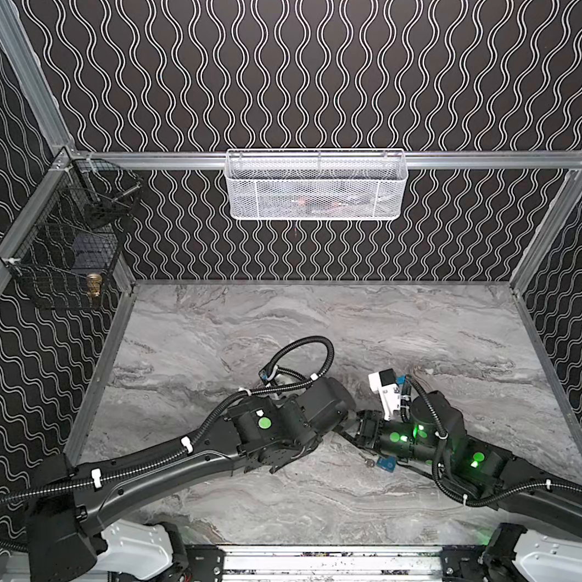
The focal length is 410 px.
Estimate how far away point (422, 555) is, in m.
0.787
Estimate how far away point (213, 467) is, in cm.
46.5
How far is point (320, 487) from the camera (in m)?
0.855
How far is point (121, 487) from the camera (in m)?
0.427
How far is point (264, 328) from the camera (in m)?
1.120
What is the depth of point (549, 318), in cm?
111.6
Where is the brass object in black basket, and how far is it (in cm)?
(94, 278), 82.8 cm
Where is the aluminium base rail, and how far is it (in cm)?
(248, 572), 76.8 cm
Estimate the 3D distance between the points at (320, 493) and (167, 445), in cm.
47.3
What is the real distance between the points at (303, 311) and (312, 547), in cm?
59.1
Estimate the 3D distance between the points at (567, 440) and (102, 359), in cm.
116.8
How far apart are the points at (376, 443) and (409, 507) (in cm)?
26.7
